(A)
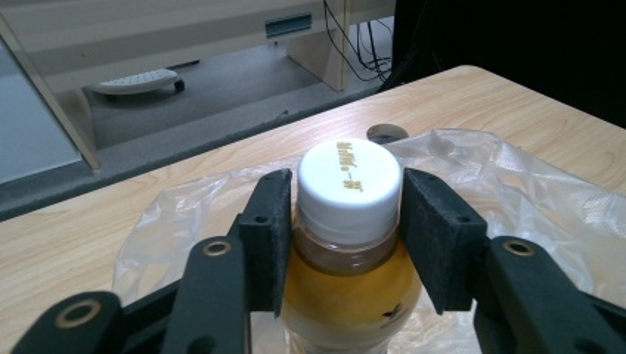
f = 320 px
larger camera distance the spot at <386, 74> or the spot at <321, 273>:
spot at <386, 74>
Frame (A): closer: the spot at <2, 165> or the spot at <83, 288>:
spot at <83, 288>
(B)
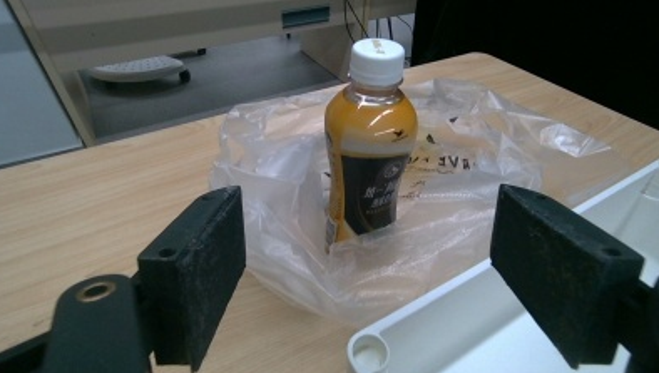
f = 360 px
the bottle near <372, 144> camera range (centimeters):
21
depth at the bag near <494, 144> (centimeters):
35
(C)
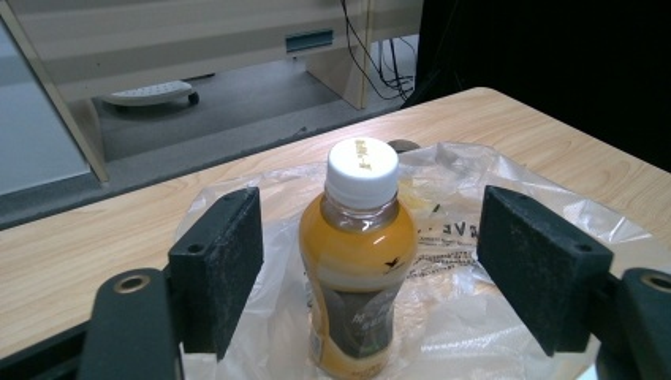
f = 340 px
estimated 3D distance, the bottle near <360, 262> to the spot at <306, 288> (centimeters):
9
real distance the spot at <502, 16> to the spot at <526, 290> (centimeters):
157
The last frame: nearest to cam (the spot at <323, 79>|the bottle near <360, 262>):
bottle near <360, 262>
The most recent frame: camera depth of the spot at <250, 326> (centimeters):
17
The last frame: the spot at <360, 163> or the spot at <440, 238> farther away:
spot at <440, 238>
